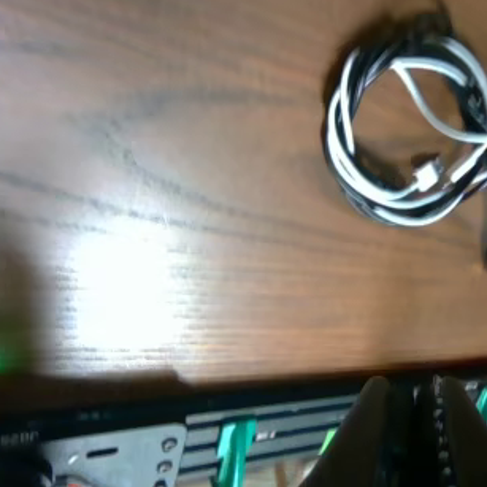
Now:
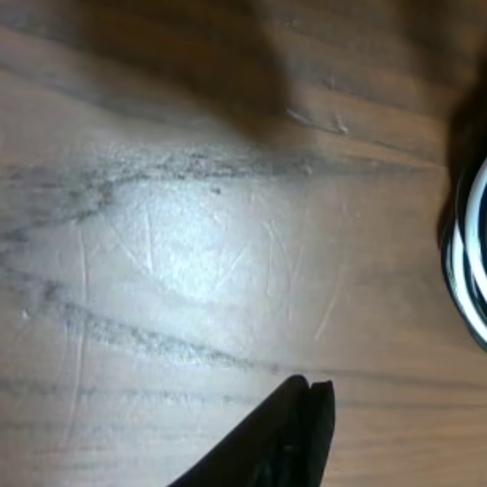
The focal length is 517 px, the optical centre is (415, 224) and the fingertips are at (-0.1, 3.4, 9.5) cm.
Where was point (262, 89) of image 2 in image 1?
[228, 58]
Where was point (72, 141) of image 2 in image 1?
[144, 78]
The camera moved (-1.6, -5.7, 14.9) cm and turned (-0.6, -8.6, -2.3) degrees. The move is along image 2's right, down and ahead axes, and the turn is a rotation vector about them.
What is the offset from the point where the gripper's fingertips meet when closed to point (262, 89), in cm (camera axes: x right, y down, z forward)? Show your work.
Same point in image 1: (228, 58)
Lens distortion: small
With the camera's turn undone = (228, 58) rotated by (0.6, 8.6, 2.3) degrees = (318, 53)
Disparity in x = 318 - 262 = 56 px
Pixels from centre = 318 - 415 = -97 px
Depth = (focal length · move right - pixels from centre · move ahead) / disparity = (517 · (-1.6) - (-97) · 14.9) / 56 = (-827.2 - (-1445.3)) / 56 = 618.1 / 56 = 11.0 cm
Right of the camera = (x - centre x) · depth / focal length = (262 - 415) · 11.0 / 517 = -3.3 cm
Down from the camera = (y - centre y) · depth / focal length = (89 - 224) · 11.0 / 517 = -2.9 cm
From the fingertips = (right, down, depth) - fingertips = (-3.3, -2.9, 11.0) - (-0.1, 3.4, 9.5) = (-3.2, -6.3, 1.5) cm
If I closed now, would that point be between the fingertips? no
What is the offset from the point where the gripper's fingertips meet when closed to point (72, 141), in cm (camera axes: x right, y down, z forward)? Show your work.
Same point in image 1: (144, 78)
Lens distortion: small
With the camera's turn undone = (144, 78) rotated by (0.6, 8.6, 2.3) degrees = (241, 73)
Disparity in x = 241 - 72 = 169 px
Pixels from centre = 241 - 415 = -174 px
Depth = (focal length · move right - pixels from centre · move ahead) / disparity = (517 · (-1.6) - (-174) · 14.9) / 169 = (-827.2 - (-2592.6)) / 169 = 1765.4 / 169 = 10.4 cm
Right of the camera = (x - centre x) · depth / focal length = (72 - 415) · 10.4 / 517 = -6.9 cm
Down from the camera = (y - centre y) · depth / focal length = (141 - 224) · 10.4 / 517 = -1.7 cm
From the fingertips = (right, down, depth) - fingertips = (-6.9, -1.7, 10.4) - (-0.1, 3.4, 9.5) = (-6.8, -5.1, 0.9) cm
If I closed now, would that point be between the fingertips? no
